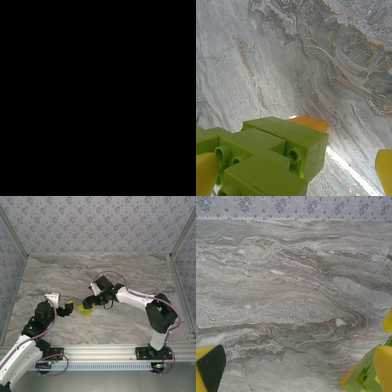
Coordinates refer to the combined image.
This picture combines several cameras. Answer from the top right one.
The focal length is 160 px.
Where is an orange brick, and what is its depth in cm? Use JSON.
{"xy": [309, 121], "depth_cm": 17.2}
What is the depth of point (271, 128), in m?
0.126
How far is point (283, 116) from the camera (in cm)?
20.7
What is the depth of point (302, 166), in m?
0.103
